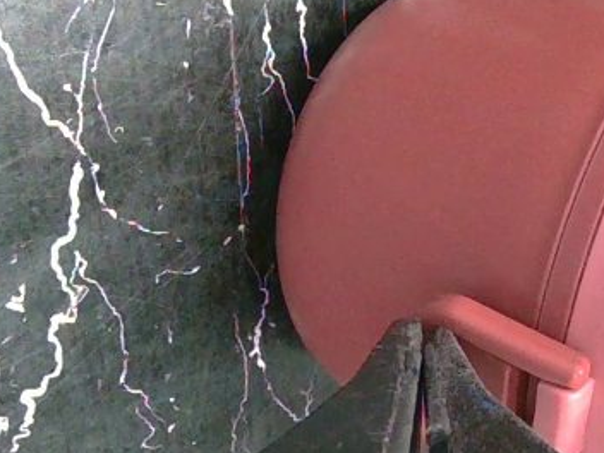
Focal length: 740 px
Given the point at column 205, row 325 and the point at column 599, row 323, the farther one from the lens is the point at column 205, row 325.
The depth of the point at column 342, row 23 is 215mm.
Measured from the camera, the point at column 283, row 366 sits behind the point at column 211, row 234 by 36mm.
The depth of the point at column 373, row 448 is 82mm.
